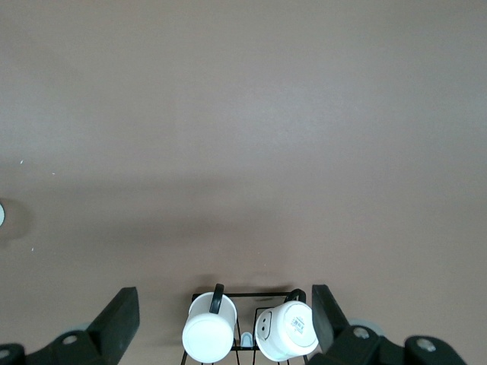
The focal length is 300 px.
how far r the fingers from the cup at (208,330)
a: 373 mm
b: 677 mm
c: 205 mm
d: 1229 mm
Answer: a
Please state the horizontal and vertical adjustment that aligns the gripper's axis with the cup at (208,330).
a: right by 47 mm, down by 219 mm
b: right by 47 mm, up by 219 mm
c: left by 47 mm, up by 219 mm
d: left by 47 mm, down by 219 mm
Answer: d
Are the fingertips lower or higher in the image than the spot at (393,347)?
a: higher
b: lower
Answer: a
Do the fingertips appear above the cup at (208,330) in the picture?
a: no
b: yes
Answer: b
